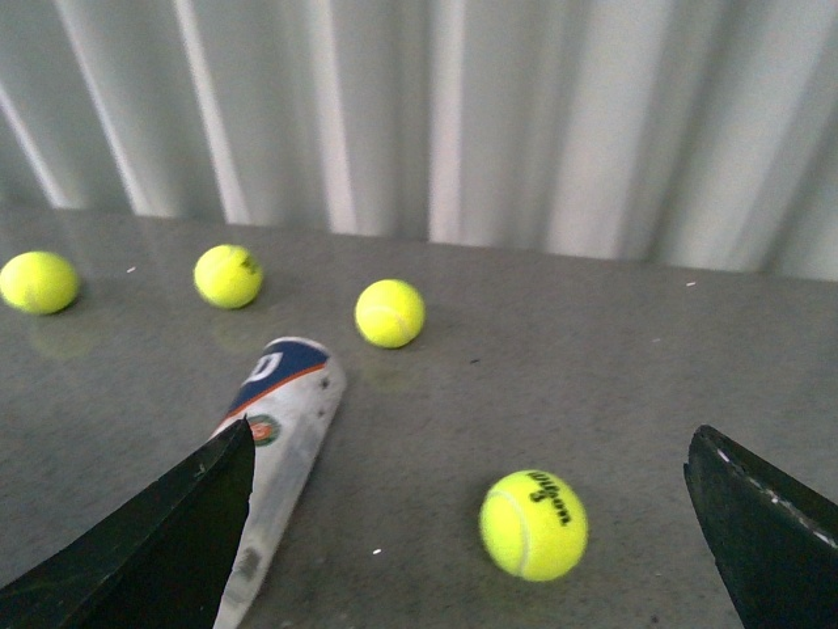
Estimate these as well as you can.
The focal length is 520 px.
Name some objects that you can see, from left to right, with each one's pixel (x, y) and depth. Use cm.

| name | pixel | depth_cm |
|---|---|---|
| yellow tennis ball | [32, 282] | 53.3 |
| yellow tennis ball | [227, 275] | 54.2 |
| yellow tennis ball | [389, 313] | 49.2 |
| yellow tennis ball | [534, 526] | 30.9 |
| gray curtain | [702, 133] | 59.1 |

